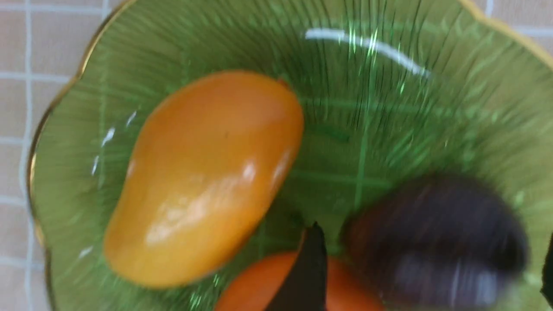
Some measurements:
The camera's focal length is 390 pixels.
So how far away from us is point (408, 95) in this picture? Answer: About 17.7 cm from the camera.
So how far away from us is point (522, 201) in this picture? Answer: About 17.6 cm from the camera.
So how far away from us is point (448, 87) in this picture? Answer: About 17.3 cm from the camera.
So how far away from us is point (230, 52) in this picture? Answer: About 18.5 cm from the camera.
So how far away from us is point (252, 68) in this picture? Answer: About 18.6 cm from the camera.
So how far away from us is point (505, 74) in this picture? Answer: About 16.5 cm from the camera.
